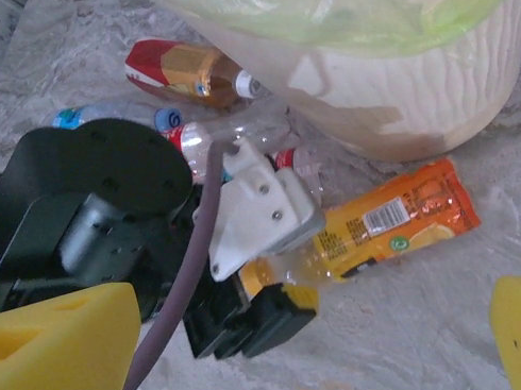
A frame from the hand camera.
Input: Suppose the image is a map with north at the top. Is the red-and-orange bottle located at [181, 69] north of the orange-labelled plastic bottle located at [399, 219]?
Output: yes
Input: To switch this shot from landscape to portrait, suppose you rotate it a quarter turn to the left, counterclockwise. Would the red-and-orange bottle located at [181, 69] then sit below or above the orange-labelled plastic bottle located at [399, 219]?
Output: below
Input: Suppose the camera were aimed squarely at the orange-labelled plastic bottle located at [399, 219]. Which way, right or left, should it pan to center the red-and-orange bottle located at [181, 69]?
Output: left
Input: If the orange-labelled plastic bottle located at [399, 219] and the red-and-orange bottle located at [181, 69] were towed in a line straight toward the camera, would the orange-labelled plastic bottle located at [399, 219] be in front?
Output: yes
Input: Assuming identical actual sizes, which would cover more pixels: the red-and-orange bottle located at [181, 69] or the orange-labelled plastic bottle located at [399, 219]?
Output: the orange-labelled plastic bottle
